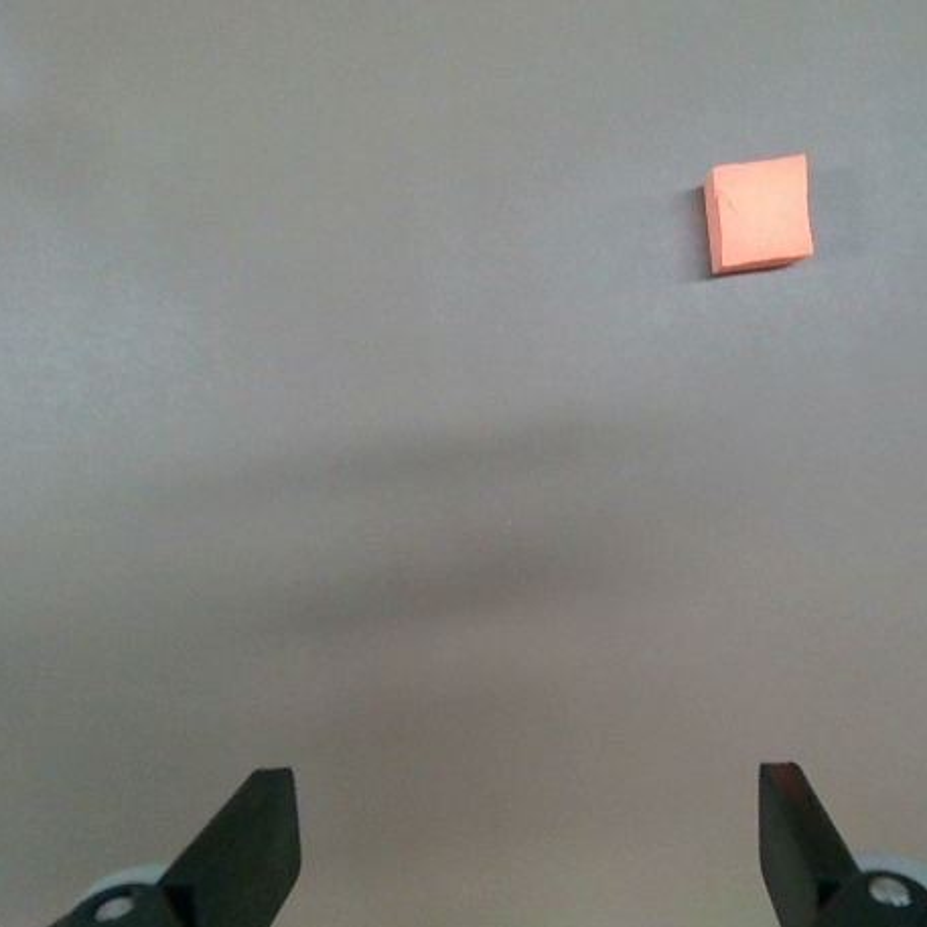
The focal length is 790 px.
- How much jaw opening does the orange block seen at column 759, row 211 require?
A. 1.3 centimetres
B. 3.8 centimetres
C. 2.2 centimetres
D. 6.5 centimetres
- D. 6.5 centimetres
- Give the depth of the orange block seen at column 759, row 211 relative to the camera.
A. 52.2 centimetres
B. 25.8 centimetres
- A. 52.2 centimetres
